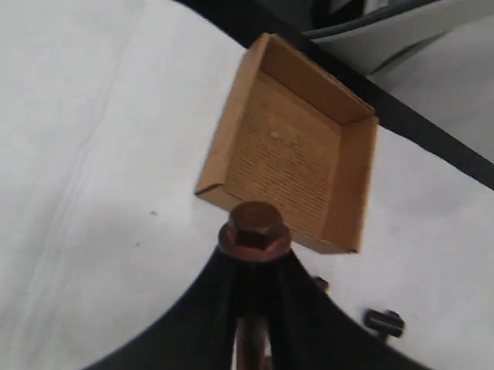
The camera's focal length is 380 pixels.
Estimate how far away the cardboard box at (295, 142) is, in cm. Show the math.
Actual size ≈ 15.5 cm
Endpoints: (222, 116), (370, 170)
Size in the image = √((370 − 222)² + (170 − 116)²) = 158 px
Depth = focal length × actual size ÷ size in the image = 380 × 15.5 ÷ 158 = 37.3 cm
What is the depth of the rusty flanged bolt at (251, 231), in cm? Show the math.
Actual size ≈ 1.9 cm
Endpoints: (220, 231), (289, 231)
Size in the image = 289 − 220 = 69 px
Depth = focal length × actual size ÷ size in the image = 380 × 1.9 ÷ 69 = 10.5 cm
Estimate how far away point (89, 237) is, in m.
0.26
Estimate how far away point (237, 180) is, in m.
0.34
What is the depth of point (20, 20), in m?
0.27
